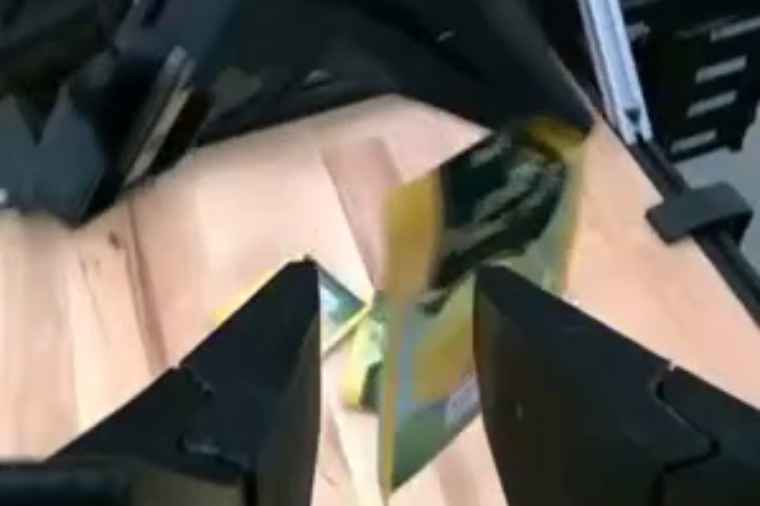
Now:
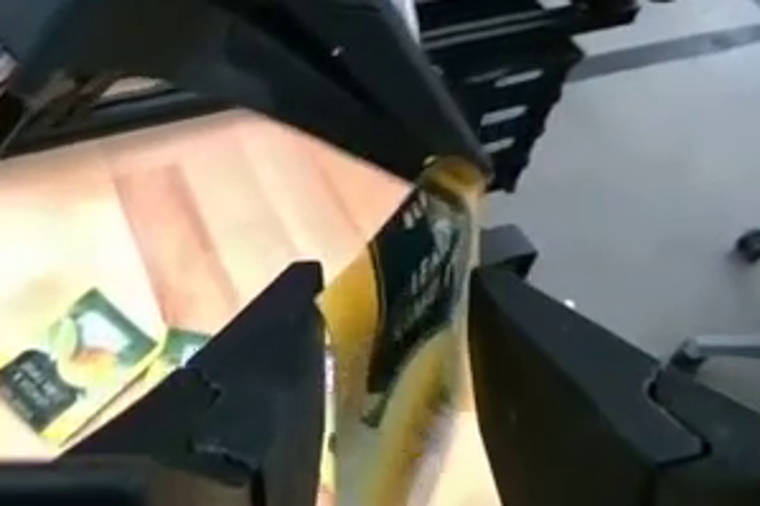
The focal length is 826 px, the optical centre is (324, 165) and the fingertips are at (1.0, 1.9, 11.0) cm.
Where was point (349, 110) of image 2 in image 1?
[466, 85]
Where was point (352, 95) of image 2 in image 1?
[464, 73]
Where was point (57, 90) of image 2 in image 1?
[239, 81]
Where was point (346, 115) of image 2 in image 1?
[458, 96]
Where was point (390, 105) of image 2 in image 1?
[496, 85]
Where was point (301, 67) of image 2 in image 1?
[422, 53]
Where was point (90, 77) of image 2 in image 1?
[256, 71]
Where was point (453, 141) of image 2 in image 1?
[557, 104]
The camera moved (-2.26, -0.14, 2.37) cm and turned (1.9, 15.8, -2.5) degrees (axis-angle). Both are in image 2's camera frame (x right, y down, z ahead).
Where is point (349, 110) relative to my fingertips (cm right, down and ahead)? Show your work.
Match in image 1: (466, 85)
Lens distortion: small
Corrected for the turn = (466, 85) rotated by (-1.9, -15.8, 2.5) degrees = (239, 115)
Disparity in x = 239 - 349 = -110 px
Pixels from centre = 239 - 324 = -85 px
Depth = (focal length × move right - pixels from centre × move ahead) / disparity = (826 × (-2.26) - (-85) × 2.37) / (-110) = (-1866.76 - (-201.45)) / (-110) = -1665.31 / (-110) = 15.1 cm
Right of the camera = (x - centre x) × depth / focal length = (349 - 324) × 15.1 / 826 = 0.5 cm
Down from the camera = (y - centre y) × depth / focal length = (110 - 165) × 15.1 / 826 = -1.0 cm
Offset = (right, down, depth) - fingertips = (0.5, -1.0, 15.1) - (1.0, 1.9, 11.0) = (-0.5, -2.9, 4.1) cm
Would the fingertips close on that exact spot? no
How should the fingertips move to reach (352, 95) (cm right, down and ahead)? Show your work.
Match in image 1: (464, 73)
Lens distortion: small
Corrected for the turn = (464, 73) rotated by (-1.9, -15.8, 2.5) degrees = (238, 103)
Disparity in x = 238 - 352 = -114 px
Pixels from centre = 238 - 324 = -86 px
Depth = (focal length × move right - pixels from centre × move ahead) / disparity = (826 × (-2.26) - (-86) × 2.37) / (-114) = (-1866.76 - (-203.82)) / (-114) = -1662.94 / (-114) = 14.6 cm
Right of the camera = (x - centre x) × depth / focal length = (352 - 324) × 14.6 / 826 = 0.5 cm
Down from the camera = (y - centre y) × depth / focal length = (95 - 165) × 14.6 / 826 = -1.2 cm
Offset = (right, down, depth) - fingertips = (0.5, -1.2, 14.6) - (1.0, 1.9, 11.0) = (-0.5, -3.1, 3.6) cm
Would the fingertips close on that exact spot? no
